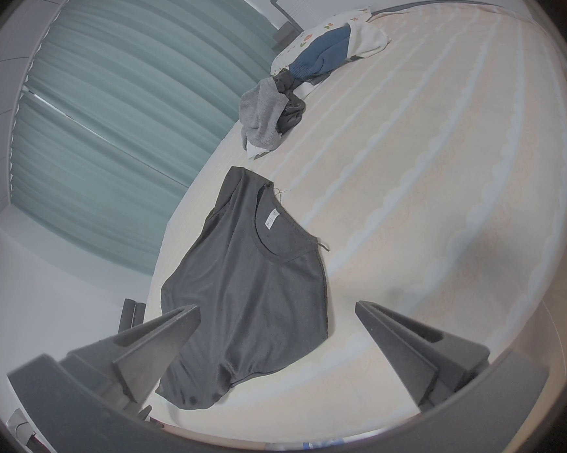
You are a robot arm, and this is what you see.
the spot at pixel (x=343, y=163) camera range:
218 millimetres
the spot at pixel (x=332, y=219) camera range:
196 millimetres
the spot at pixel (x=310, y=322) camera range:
153 millimetres
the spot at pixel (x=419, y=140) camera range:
147 millimetres
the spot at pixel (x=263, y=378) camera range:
158 millimetres
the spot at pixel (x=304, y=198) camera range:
244 millimetres
